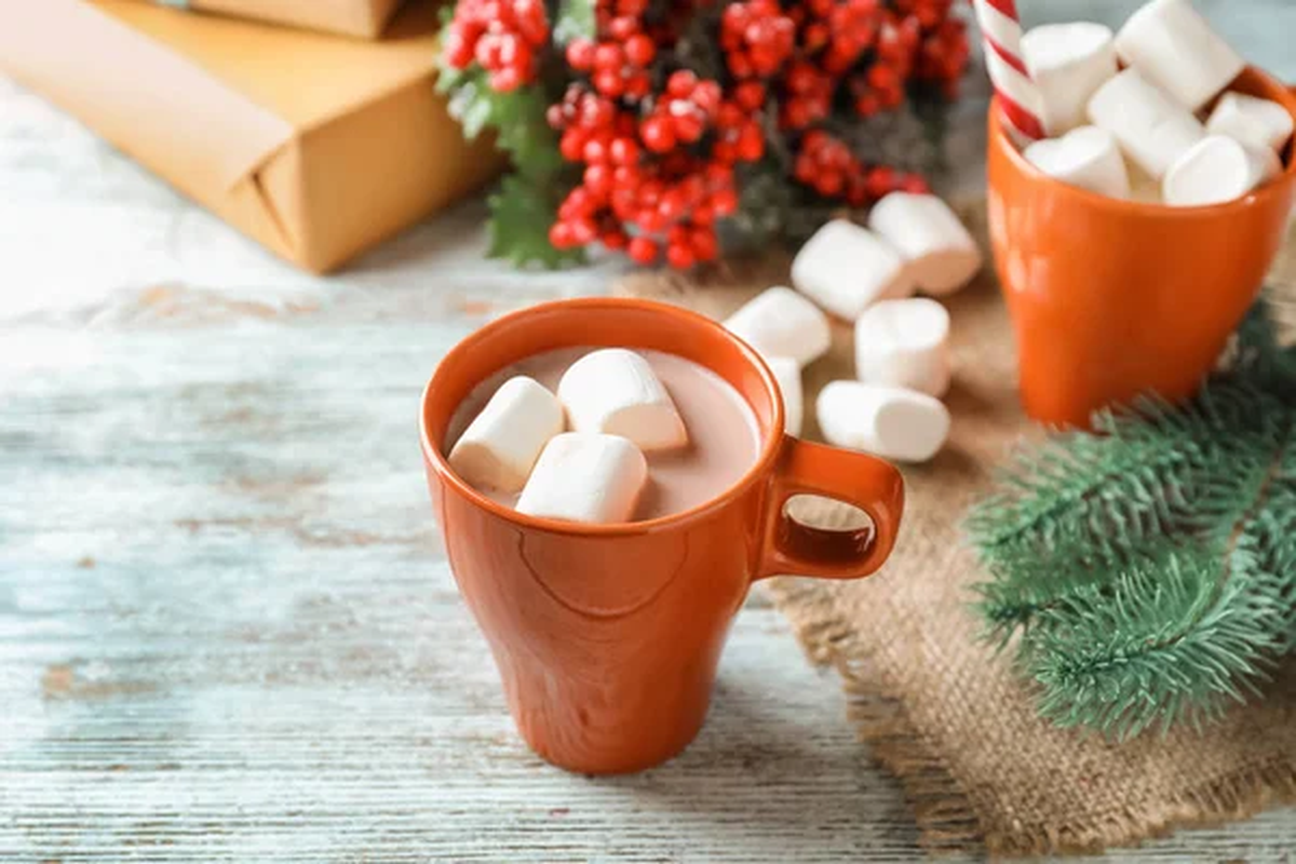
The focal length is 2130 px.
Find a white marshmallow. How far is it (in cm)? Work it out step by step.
Pixel: (586, 480)
Edges: (523, 491), (646, 467)
Apparent span = √((646 - 523)² + (491 - 467)²) = 125 px
Actual span ≈ 2.9 cm
Distance from the camera = focal length · actual span / apparent span = 2130 · 2.9 / 125 = 49.4 cm
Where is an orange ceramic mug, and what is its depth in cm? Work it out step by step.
Pixel: (646, 579)
Edges: (534, 748), (741, 342)
Apparent span = √((741 - 534)² + (748 - 342)²) = 456 px
Actual span ≈ 11.2 cm
Distance from the camera = focal length · actual span / apparent span = 2130 · 11.2 / 456 = 52.3 cm
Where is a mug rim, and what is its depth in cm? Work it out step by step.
Pixel: (610, 530)
Edges: (420, 422), (783, 417)
Apparent span = √((783 - 420)² + (422 - 417)²) = 363 px
Actual span ≈ 8.7 cm
Distance from the camera = focal length · actual span / apparent span = 2130 · 8.7 / 363 = 51.0 cm
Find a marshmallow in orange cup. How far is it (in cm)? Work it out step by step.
Pixel: (621, 400)
Edges: (564, 372), (687, 437)
Apparent span = √((687 - 564)² + (437 - 372)²) = 139 px
Actual span ≈ 3.4 cm
Distance from the camera = focal length · actual span / apparent span = 2130 · 3.4 / 139 = 52.1 cm
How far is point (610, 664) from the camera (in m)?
0.53
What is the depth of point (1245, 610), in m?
0.56
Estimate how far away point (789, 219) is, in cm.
75.7
